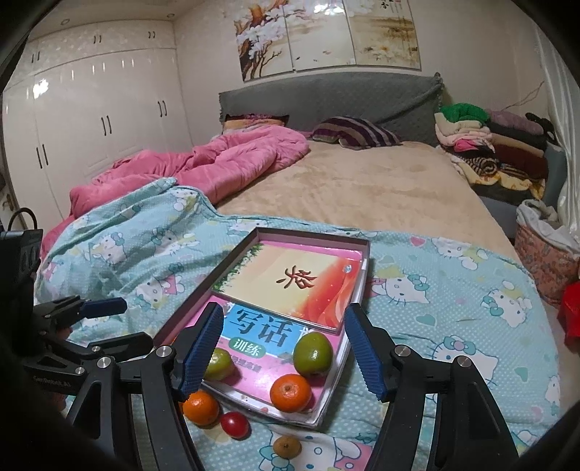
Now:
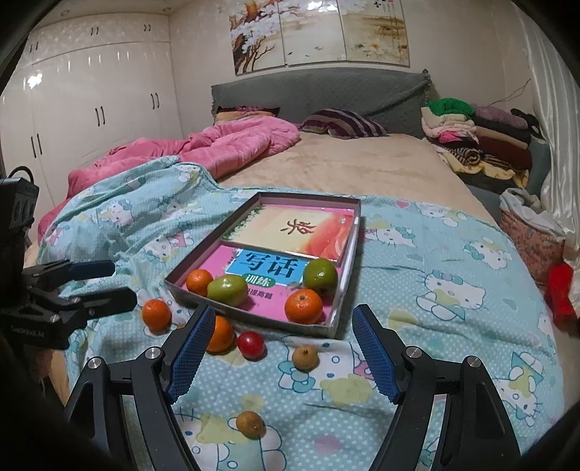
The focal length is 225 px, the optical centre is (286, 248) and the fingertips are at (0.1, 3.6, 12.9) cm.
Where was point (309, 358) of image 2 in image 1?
[289, 450]
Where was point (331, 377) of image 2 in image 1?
[310, 468]
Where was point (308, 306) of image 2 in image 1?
[294, 396]
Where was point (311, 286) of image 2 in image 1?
[300, 371]
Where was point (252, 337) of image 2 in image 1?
[235, 420]
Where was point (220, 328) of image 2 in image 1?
[205, 404]
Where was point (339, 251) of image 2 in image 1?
[339, 315]
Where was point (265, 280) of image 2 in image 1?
[255, 349]
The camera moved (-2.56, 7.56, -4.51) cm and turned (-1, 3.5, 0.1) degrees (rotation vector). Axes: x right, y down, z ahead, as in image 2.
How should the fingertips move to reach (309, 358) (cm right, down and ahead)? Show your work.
Match in image 1: (289, 450)
Lens distortion: too large to triangulate
Depth ~ 18.4 cm
Right of the camera ~ 2.1 cm
Down from the camera ~ 9.9 cm
Offset = (right, down, depth) - fingertips = (2.1, 9.9, 18.4) - (0.1, 3.6, 12.9) = (2.0, 6.3, 5.5) cm
Between the fingers? no
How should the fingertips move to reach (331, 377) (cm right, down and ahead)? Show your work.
Match in image 1: (310, 468)
Lens distortion: too large to triangulate
Depth ~ 17.3 cm
Right of the camera ~ 4.0 cm
Down from the camera ~ 11.5 cm
Offset = (right, down, depth) - fingertips = (4.0, 11.5, 17.3) - (0.1, 3.6, 12.9) = (3.9, 7.9, 4.4) cm
Between the fingers? no
